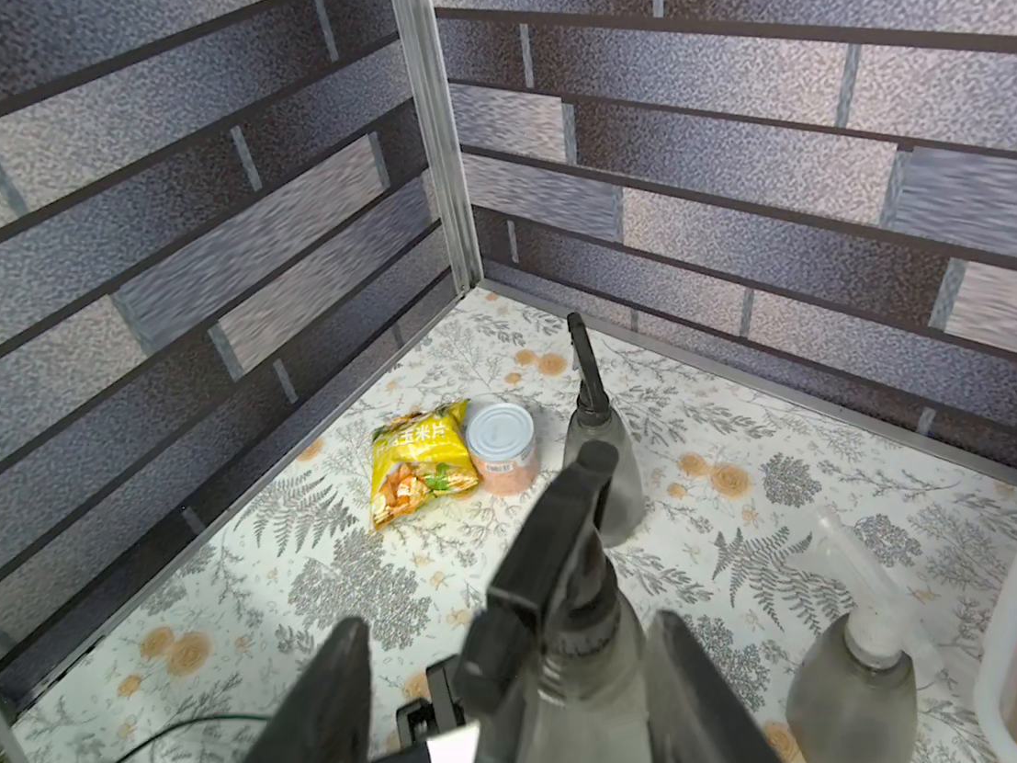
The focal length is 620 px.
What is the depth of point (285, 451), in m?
0.836
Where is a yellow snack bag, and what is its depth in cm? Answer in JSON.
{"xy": [423, 466], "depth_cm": 67.9}
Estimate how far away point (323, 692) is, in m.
0.076
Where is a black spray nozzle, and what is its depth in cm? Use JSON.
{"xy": [594, 401], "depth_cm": 54.4}
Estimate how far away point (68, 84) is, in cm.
52.5
